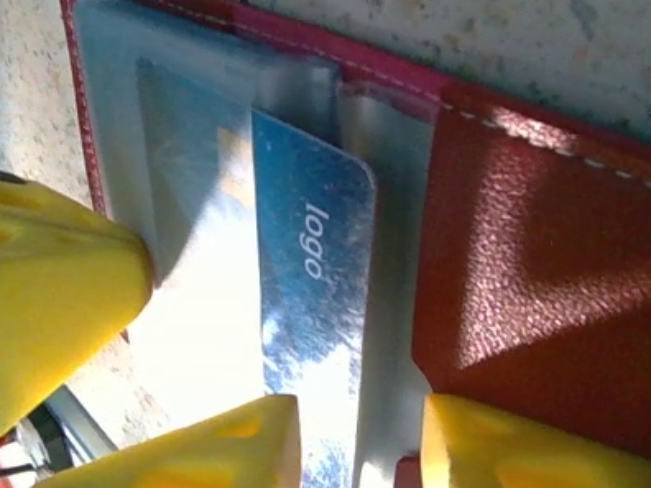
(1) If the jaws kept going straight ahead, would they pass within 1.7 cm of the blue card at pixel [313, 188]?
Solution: no
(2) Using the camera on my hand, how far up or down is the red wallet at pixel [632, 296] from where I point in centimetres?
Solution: 3.4 cm up
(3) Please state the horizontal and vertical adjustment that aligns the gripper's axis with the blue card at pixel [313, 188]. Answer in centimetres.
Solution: 0.6 cm left, then 3.5 cm up
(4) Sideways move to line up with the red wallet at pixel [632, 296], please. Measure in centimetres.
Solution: 2.7 cm right
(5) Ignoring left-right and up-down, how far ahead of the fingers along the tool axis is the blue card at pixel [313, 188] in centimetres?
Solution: 0.8 cm
